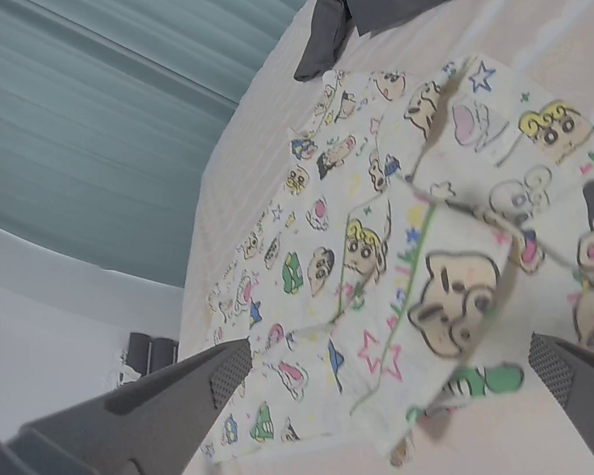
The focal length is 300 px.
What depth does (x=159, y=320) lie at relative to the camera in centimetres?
230.3

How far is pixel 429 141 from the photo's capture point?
20.6cm

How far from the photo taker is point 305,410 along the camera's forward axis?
0.255 meters

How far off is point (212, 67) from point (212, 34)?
0.562 feet

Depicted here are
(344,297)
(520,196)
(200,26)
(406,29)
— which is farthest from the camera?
(200,26)

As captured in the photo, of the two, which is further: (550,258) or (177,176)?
(177,176)

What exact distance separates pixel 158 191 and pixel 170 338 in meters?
1.104

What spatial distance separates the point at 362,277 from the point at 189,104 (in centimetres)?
163.4

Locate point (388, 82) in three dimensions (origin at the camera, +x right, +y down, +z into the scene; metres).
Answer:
(0.084, -0.152, 0.257)

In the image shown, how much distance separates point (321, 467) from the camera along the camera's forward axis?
0.753ft

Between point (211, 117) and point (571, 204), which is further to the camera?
point (211, 117)

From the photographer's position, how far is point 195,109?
1.565m

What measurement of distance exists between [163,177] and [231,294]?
5.174 feet

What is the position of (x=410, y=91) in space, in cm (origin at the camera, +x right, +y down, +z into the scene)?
(9.3, -12.5, 22.2)

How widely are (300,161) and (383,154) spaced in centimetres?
17.6

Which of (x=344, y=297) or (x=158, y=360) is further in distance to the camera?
(x=158, y=360)

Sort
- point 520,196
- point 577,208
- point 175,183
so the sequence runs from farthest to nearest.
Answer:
point 175,183
point 520,196
point 577,208

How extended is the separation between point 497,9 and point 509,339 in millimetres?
267

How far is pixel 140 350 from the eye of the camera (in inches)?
82.96

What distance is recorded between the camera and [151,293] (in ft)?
7.814

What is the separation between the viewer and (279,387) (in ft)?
1.001

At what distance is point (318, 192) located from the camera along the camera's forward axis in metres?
0.354

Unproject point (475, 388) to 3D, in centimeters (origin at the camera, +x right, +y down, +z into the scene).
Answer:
(8.4, 7.9, 12.4)
